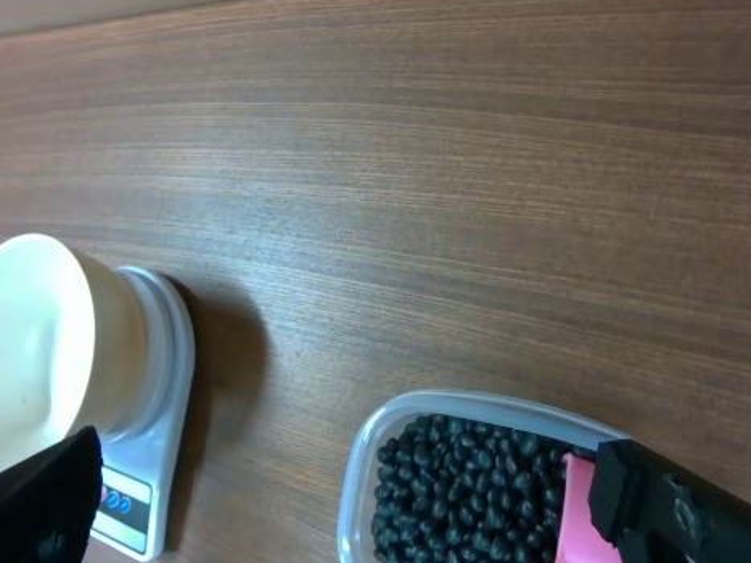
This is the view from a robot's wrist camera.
Advance the TCP 470 mm along its approach direction: would it remain short of the scale near (140, 441)? (Y/N)
Answer:
N.
How much do the fingers need to go left or right to get in line with the scale near (140, 441) (mm)? Digits only. Positive means right.
Answer:
-167
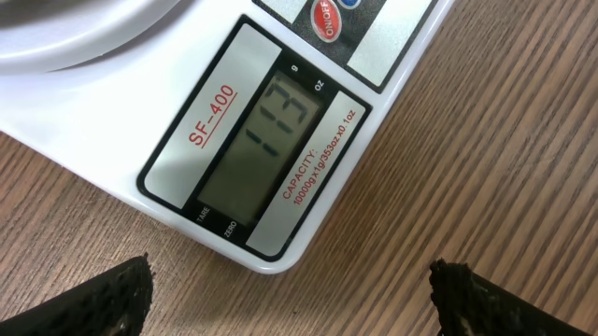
Advance the TCP 70 mm along its approach direction: would it remain short of the display near (281, 117)? (Y/N)
Answer:
N.
How much do the fingers need to go left or right to get in line with the scale near (215, 122) (mm)? Digits only. Count right as positive.
Answer:
-27
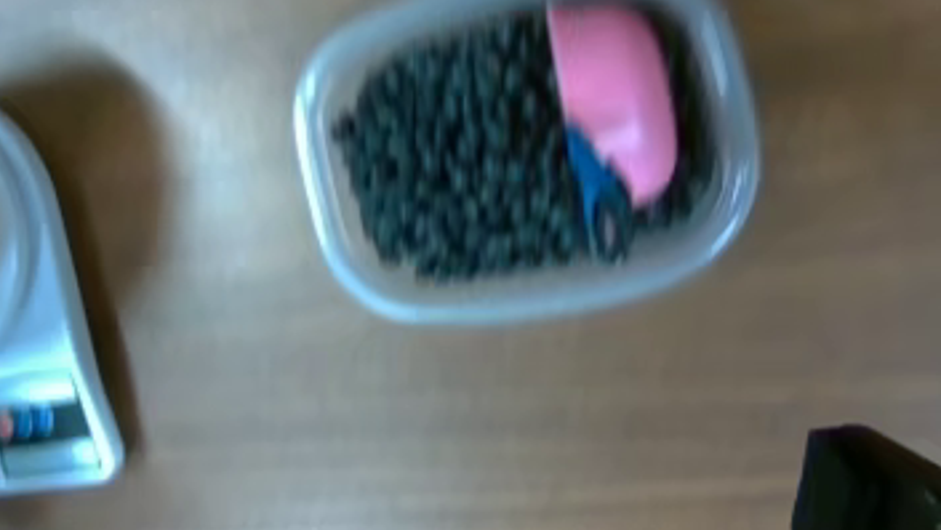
Advance the TCP 500 mm along its approach direction: would it remain short of the pink scoop near (611, 78)? (Y/N)
Answer:
N.
How much do the fingers need to go left or right to get in line with the scale near (14, 363) (mm)? Digits only. Positive means right.
Answer:
-205
